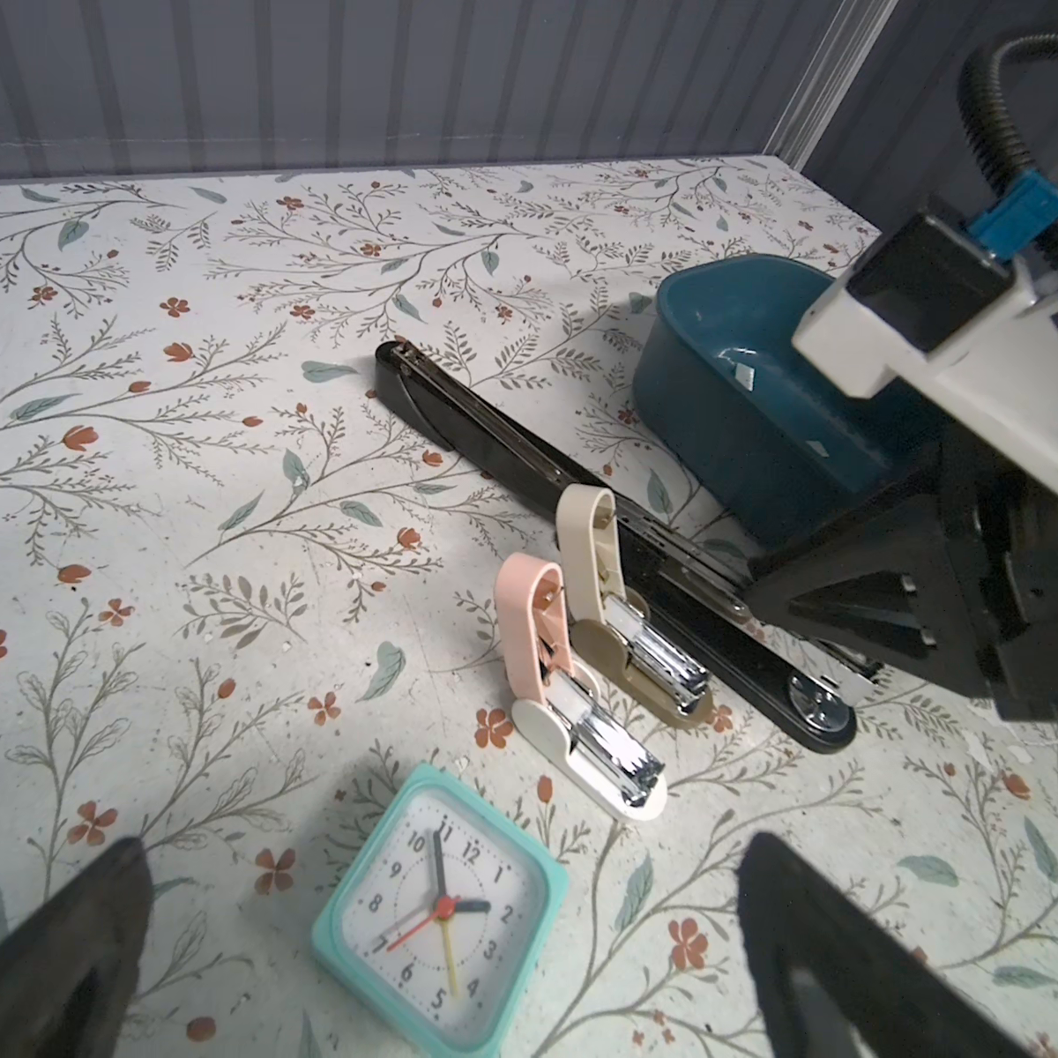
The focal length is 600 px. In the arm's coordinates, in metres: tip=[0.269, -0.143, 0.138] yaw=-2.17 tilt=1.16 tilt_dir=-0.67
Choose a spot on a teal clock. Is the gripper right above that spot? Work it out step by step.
Teal clock: pixel (443, 923)
Spot straight below the gripper: (383, 958)
Error right in the image ≈ 0.018 m
Error up in the image ≈ 0.007 m
Image right, in the arm's axes = (cos(yaw), sin(yaw)) = (cos(-2.17), sin(-2.17)) = (-0.564, -0.826)
Image up, in the arm's axes = (-sin(yaw), cos(yaw)) = (0.826, -0.564)
Move = error right × image right + error up × image up = 0.018 × (-0.564, -0.826) + 0.007 × (0.826, -0.564) = (-0.004, -0.019) m
Goal = tip + move = (0.269, -0.143) + (-0.004, -0.019) = (0.265, -0.162) m
Length of the move = √((-0.004)² + (-0.019)²) = 0.019 m
Lined up (within 0.02 m)? 0.019 < 0.02, so yes
